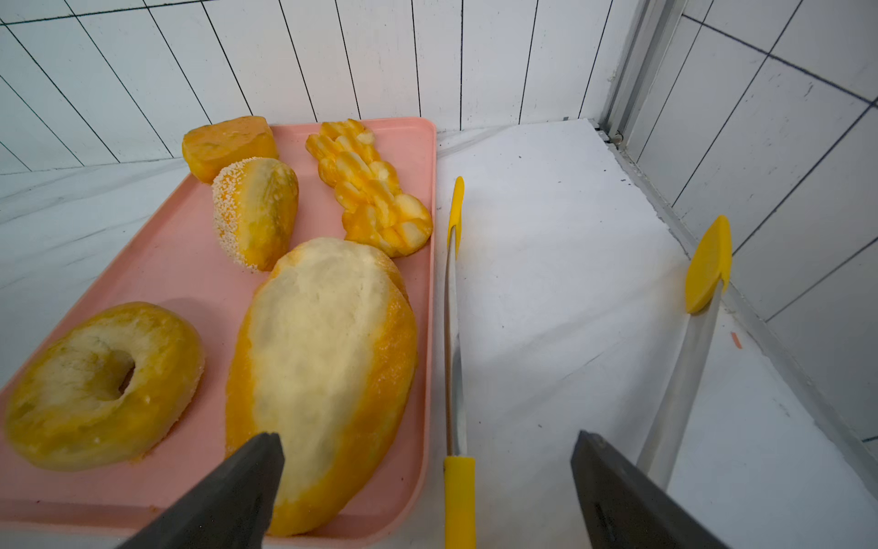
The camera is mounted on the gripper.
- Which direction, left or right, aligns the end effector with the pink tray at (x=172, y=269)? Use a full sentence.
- In the photo, the pink tray at (x=172, y=269) is found to the left of the gripper.
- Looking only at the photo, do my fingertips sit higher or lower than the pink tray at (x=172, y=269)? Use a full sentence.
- The fingertips are lower in the photo.
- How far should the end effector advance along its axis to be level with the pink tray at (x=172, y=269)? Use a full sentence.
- For the fingertips to be even with the pink tray at (x=172, y=269), the arm must advance 17.1 centimetres.
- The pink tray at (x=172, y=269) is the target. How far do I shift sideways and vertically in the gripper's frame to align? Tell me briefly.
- Shift 21.8 centimetres left and 2.5 centimetres down.
